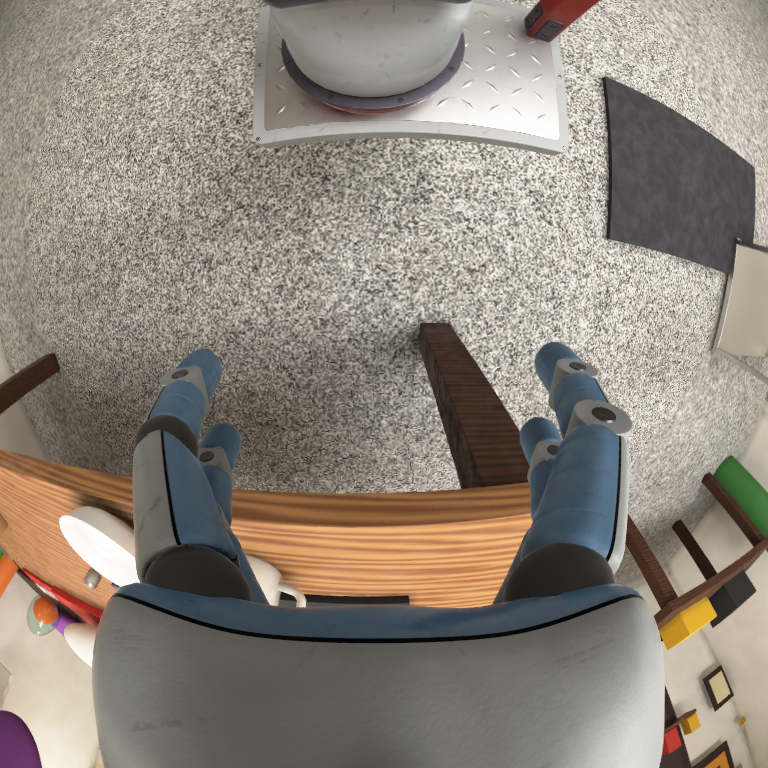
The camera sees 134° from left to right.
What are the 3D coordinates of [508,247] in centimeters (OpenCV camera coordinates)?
(37.2, -40.7, 87.5)

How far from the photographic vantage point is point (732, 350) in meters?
0.965

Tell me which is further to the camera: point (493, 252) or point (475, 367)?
point (493, 252)

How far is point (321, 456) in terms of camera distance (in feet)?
3.976

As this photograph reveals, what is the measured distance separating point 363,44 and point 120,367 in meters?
1.376

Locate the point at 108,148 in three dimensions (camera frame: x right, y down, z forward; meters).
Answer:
(-0.964, -0.824, 0.641)

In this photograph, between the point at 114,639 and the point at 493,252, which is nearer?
the point at 114,639

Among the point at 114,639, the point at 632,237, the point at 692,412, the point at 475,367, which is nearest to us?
the point at 114,639

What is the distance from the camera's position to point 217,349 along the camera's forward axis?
3.305 ft

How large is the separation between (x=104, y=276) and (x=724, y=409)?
3.110m

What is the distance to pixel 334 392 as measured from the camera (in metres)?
1.088

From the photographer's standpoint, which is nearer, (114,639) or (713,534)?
(114,639)

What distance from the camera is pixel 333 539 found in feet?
1.040

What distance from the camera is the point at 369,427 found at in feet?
3.784

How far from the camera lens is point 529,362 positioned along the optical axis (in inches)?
41.23

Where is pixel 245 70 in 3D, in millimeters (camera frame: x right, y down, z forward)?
(-412, -933, 595)

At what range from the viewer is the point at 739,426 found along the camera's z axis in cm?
126.4

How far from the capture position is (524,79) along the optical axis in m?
0.226

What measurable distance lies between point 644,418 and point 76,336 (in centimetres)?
254.2

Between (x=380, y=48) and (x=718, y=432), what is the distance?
2422 mm

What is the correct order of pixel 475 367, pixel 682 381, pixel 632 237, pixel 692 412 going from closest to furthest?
1. pixel 475 367
2. pixel 632 237
3. pixel 682 381
4. pixel 692 412

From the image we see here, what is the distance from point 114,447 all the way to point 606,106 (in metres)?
2.453

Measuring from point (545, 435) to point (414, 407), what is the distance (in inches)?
39.16
